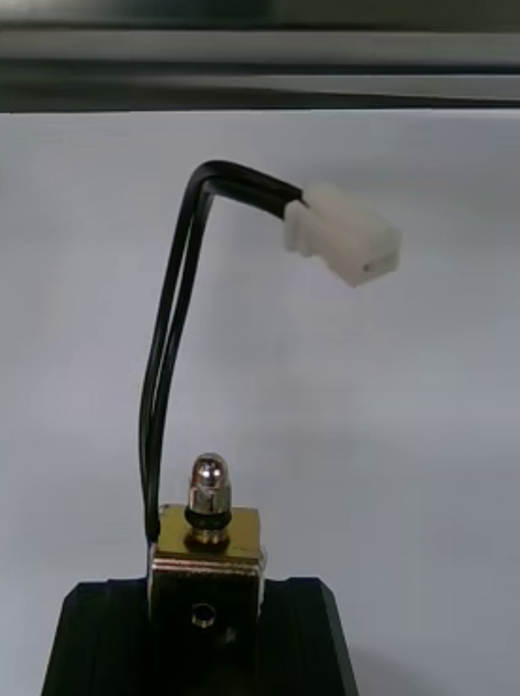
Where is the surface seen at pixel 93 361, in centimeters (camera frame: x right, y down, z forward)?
(-2.9, 0.2, 12.8)

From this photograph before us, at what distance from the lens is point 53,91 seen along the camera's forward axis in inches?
4.19

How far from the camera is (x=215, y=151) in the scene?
0.12 metres

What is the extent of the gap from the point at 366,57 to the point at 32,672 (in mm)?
134

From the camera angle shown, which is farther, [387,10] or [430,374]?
[430,374]

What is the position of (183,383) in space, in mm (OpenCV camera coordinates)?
(-14, 6, 132)

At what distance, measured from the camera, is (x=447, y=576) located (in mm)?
155

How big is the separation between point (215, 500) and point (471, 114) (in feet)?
0.23

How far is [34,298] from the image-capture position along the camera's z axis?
4.81 inches

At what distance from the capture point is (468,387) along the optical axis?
0.14 m

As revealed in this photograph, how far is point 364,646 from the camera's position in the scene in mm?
161

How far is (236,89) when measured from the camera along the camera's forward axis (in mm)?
111

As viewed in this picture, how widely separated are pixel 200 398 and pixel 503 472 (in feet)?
0.20

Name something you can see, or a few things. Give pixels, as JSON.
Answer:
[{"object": "white plug", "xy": [345, 234]}, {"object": "black cable", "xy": [168, 366]}]

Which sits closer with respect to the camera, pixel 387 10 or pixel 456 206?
pixel 387 10

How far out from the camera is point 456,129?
0.12 m

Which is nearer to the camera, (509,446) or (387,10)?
(387,10)
